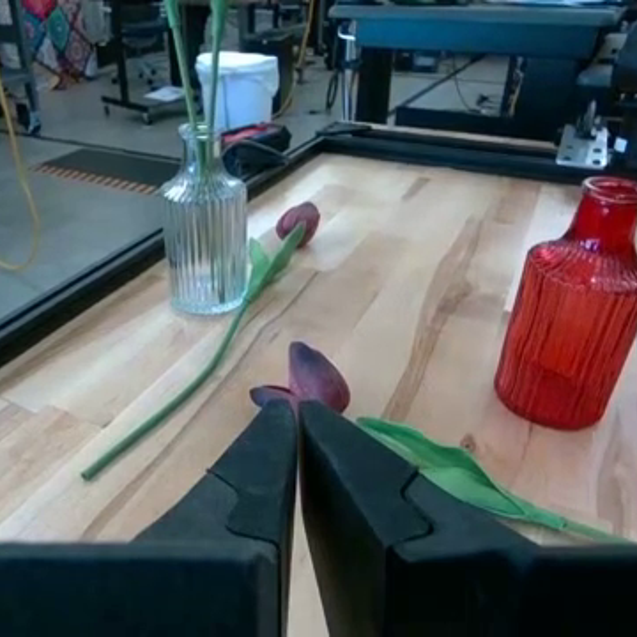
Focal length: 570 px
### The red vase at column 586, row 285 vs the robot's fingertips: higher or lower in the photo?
higher

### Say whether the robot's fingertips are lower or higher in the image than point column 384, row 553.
higher

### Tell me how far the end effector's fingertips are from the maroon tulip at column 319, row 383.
7.6 in

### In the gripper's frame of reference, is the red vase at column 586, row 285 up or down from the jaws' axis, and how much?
0.8 in down

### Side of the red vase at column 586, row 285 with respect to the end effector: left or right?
right

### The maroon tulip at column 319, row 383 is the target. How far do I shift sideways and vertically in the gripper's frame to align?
1.1 in right / 3.0 in down

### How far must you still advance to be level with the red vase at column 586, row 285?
6.6 in

